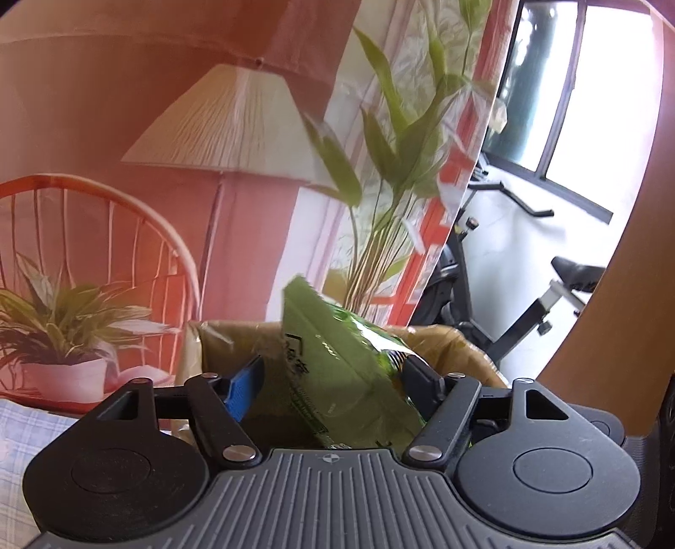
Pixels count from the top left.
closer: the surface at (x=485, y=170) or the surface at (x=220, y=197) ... the surface at (x=220, y=197)
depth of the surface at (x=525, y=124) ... 132.7 cm
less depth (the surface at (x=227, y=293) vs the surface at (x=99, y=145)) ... the surface at (x=99, y=145)
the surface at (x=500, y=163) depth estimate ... 143.5 cm
